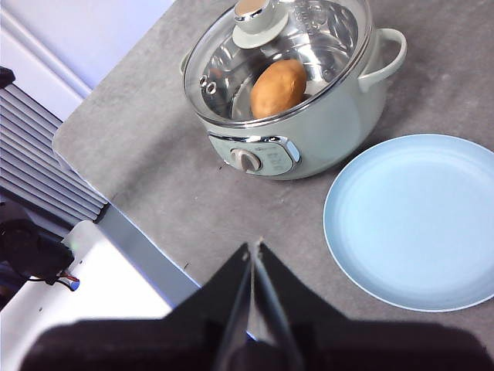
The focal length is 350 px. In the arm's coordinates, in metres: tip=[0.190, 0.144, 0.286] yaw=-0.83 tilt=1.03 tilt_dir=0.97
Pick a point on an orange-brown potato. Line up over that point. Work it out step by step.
Orange-brown potato: at (278, 87)
Spot straight below the gripper: (348, 363)
Error right in the image: about -0.028 m
Error up in the image: about 0.294 m
Image right, in the arm's axes = (cos(yaw), sin(yaw)) = (cos(-0.83), sin(-0.83)) = (0.675, -0.738)
Image up, in the arm's axes = (-sin(yaw), cos(yaw)) = (0.738, 0.675)
Move = error right * image right + error up * image up = -0.028 * (0.675, -0.738) + 0.294 * (0.738, 0.675) = (0.198, 0.219) m
New position = tip + move = (0.190, 0.144) + (0.198, 0.219) = (0.388, 0.363) m
Distance to move = sqrt(0.198^2 + 0.219^2) = 0.295 m
Lined up already (within 0.02 m)? 0.295 >= 0.02, so no
